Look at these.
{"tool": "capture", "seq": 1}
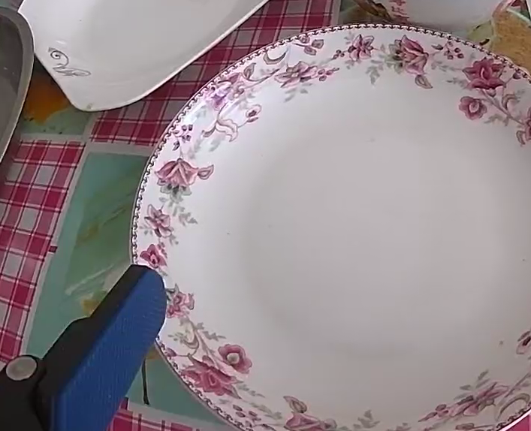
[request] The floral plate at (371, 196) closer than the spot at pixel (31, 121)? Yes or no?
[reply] Yes
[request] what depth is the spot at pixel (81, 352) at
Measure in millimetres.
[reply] 81 mm
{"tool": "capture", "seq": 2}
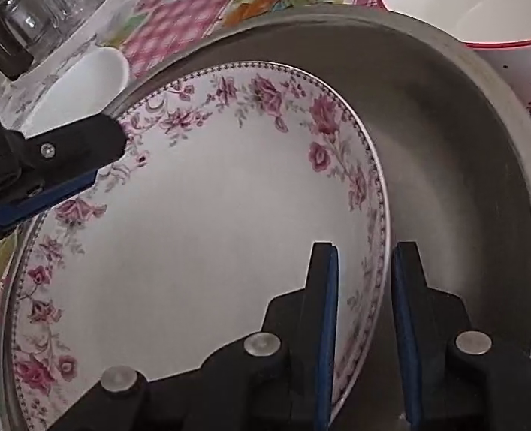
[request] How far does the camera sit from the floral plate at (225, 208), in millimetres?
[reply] 192 mm
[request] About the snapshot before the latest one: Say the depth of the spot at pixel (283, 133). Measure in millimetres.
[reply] 205 mm
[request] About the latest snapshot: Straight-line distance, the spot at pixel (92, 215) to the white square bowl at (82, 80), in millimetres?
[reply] 139 mm
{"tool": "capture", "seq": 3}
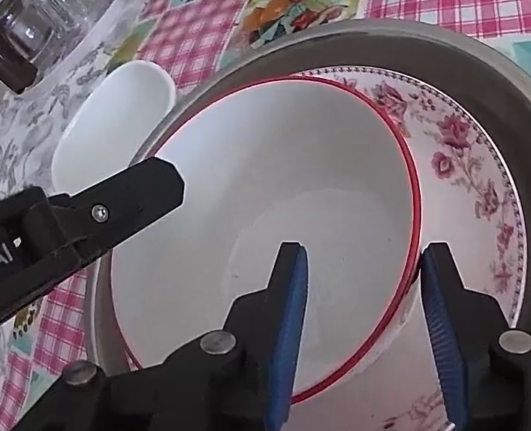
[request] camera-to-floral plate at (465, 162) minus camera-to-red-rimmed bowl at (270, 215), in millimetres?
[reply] -40 mm
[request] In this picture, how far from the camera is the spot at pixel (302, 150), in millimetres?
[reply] 185 mm
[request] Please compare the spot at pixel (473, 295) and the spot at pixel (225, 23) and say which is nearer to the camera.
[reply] The spot at pixel (473, 295)
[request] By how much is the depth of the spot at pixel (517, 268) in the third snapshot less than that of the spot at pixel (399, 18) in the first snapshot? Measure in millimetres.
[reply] 59 mm
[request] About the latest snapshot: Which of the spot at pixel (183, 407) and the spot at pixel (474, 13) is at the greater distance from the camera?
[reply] The spot at pixel (474, 13)
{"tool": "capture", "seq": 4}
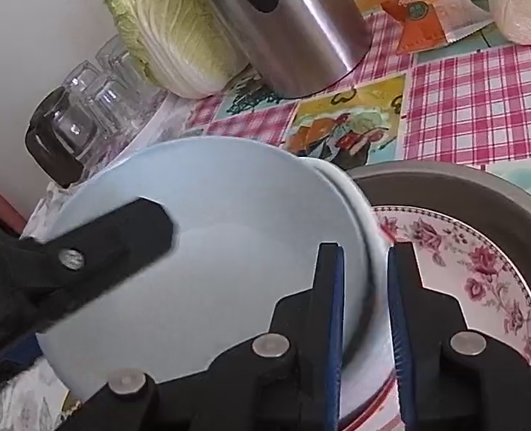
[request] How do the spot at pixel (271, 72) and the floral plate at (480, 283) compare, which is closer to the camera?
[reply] The floral plate at (480, 283)
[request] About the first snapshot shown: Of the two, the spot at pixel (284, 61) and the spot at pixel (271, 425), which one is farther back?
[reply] The spot at pixel (284, 61)
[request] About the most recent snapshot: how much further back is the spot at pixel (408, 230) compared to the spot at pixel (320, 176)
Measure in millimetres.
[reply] 84 mm
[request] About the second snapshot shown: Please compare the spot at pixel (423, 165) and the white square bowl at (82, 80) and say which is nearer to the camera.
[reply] The spot at pixel (423, 165)
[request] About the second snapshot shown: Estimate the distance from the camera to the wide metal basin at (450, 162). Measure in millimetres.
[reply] 129 mm
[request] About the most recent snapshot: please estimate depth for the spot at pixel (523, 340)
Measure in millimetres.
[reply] 165 mm
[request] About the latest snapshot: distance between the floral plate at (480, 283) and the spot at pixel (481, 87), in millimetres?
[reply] 187 mm
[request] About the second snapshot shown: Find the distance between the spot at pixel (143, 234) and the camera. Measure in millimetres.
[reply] 207 mm
